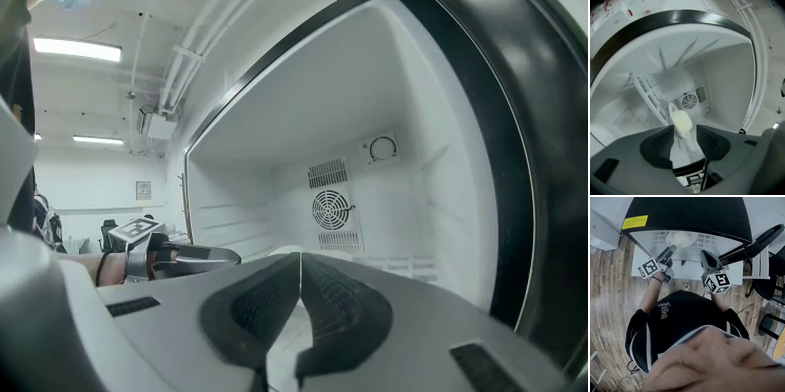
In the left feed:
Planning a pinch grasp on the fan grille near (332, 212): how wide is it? 0.079 m.
